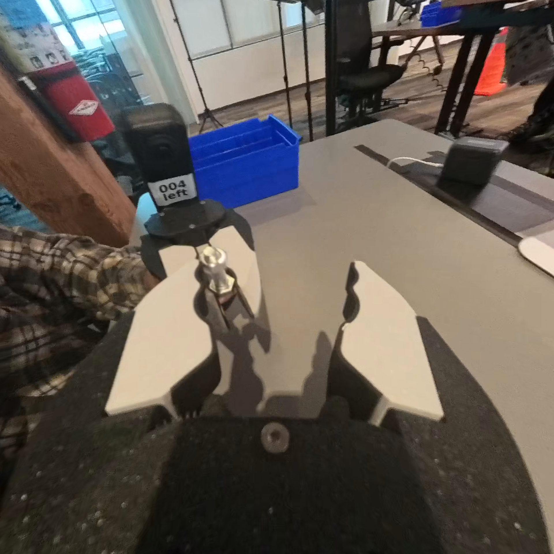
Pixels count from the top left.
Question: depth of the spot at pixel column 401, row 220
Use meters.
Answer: approximately 0.39 m

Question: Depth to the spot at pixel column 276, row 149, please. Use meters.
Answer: approximately 0.43 m

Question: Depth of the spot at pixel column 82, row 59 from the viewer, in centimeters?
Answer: approximately 297 cm

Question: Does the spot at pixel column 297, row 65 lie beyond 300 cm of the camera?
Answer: yes

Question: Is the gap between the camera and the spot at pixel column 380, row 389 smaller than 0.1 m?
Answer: yes

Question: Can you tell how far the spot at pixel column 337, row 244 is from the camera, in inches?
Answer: approximately 15 in

